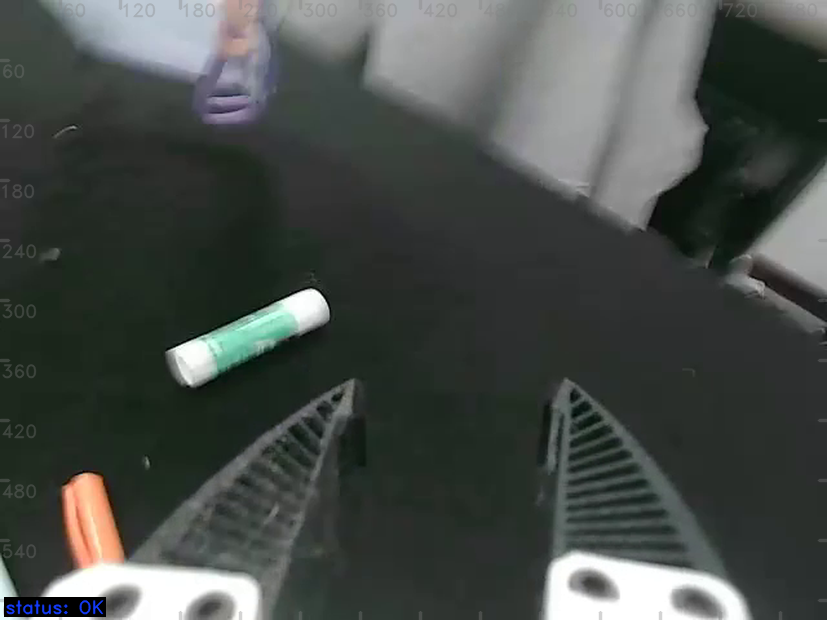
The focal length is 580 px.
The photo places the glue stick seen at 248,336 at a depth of 29.4 cm.
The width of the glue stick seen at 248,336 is 2.0 cm.
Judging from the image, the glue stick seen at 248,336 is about 8.6 cm long.
